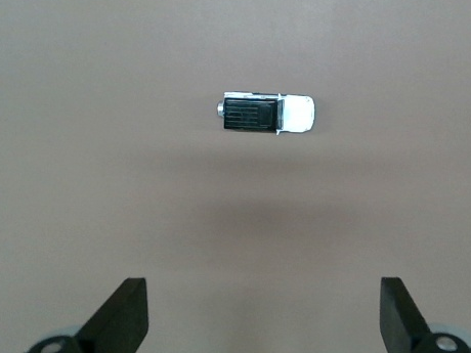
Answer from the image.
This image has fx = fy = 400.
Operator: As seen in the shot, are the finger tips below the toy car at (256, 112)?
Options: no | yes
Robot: yes
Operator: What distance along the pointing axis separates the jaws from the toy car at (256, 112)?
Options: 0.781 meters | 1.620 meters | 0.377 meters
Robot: 0.377 meters
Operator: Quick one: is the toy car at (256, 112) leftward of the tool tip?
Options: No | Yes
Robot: Yes
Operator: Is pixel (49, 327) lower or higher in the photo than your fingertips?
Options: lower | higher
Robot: lower
